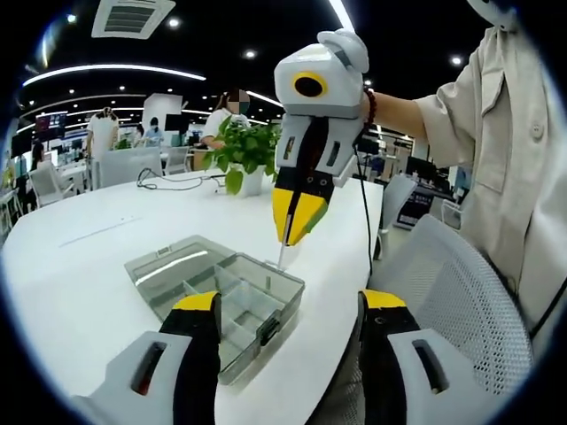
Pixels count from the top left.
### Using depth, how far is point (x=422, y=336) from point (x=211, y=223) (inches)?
around 19.0 in

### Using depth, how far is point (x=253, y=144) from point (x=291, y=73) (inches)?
around 21.3 in

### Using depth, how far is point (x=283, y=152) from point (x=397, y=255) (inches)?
around 10.1 in

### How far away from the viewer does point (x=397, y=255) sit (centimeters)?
around 27.7 cm

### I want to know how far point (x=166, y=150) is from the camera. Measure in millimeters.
around 2359 mm

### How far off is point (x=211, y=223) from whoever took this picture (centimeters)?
around 45.9 cm

